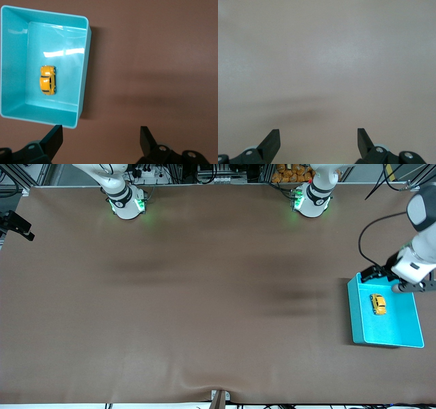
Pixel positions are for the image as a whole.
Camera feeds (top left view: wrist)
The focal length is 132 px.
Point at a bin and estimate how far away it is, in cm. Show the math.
Location: (14, 41)
Opposite edges: (34, 121), (47, 11)
Size in pixels = sqrt((47 - 34)**2 + (121 - 11)**2) = 111 px
Physical size ~ 32.4 cm
Depth = focal length * physical size / size in pixels = 132 * 32.4 / 111 = 38.5 cm
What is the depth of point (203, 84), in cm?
46.4
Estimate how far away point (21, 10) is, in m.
0.36
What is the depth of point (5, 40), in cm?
38.8
